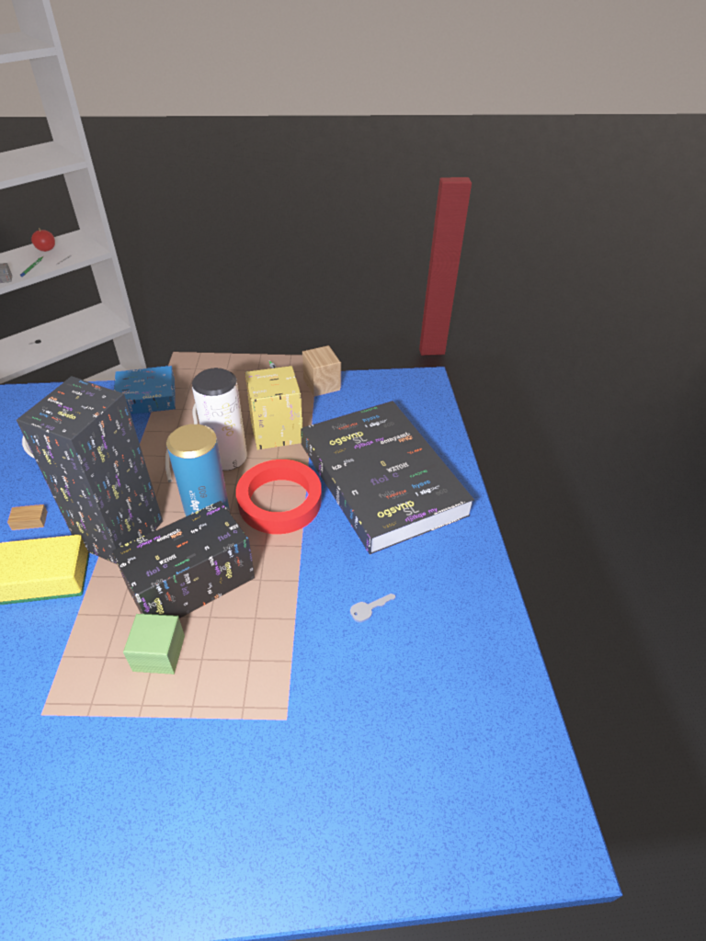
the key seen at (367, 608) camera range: 67.5 cm
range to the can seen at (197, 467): 66.3 cm
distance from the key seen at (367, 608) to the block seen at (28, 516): 42.0 cm
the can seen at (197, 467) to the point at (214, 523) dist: 6.3 cm
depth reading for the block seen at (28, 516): 73.8 cm
